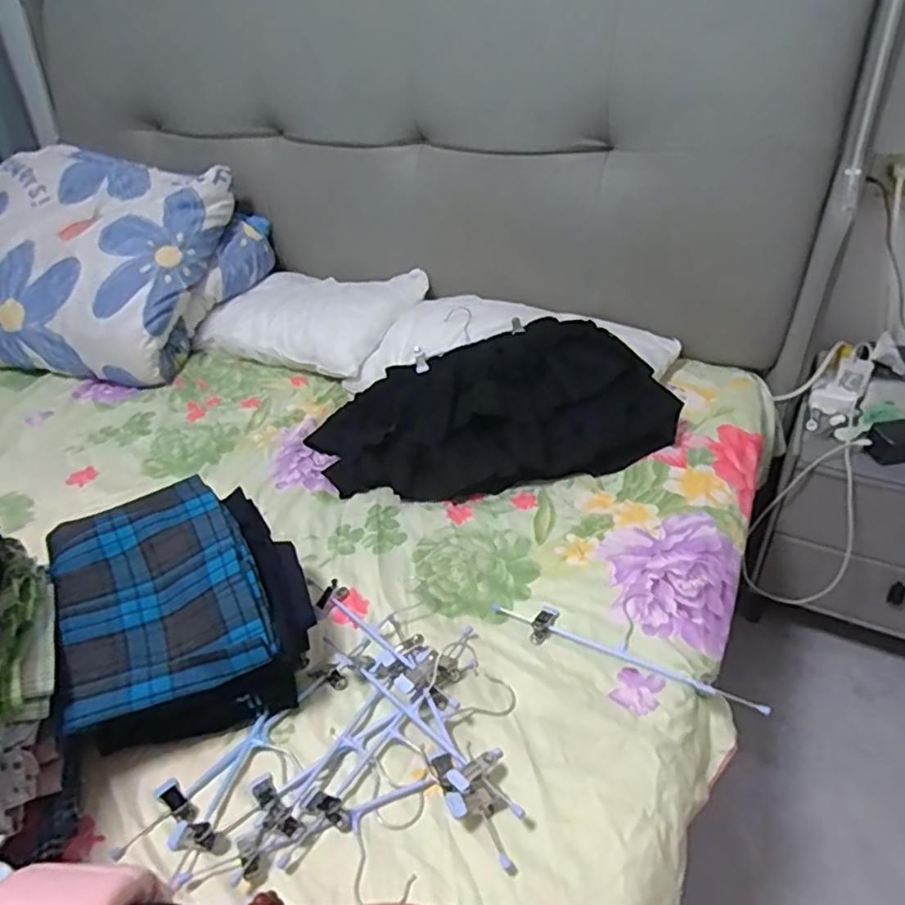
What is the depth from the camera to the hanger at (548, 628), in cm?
73.1
